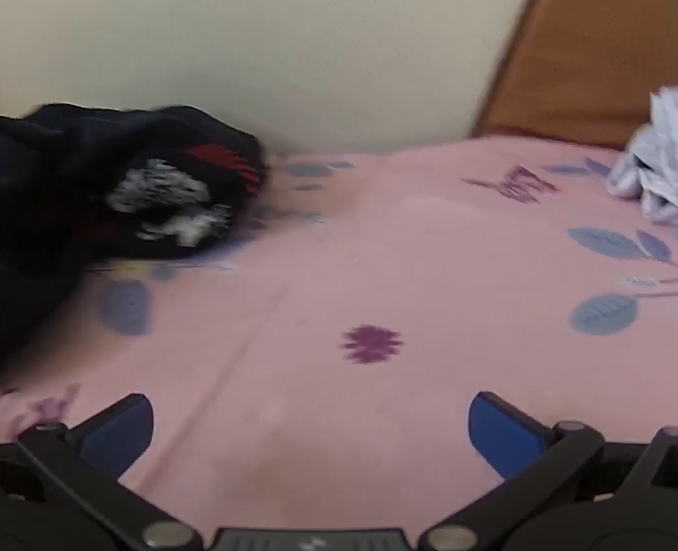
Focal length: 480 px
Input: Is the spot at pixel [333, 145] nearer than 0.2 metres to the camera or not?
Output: No
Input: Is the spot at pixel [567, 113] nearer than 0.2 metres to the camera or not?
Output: No
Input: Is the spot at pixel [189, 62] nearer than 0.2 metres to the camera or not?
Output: No
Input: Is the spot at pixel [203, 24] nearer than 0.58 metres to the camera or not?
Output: Yes
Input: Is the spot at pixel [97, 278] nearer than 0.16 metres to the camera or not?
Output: No
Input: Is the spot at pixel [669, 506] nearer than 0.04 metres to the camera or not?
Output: No
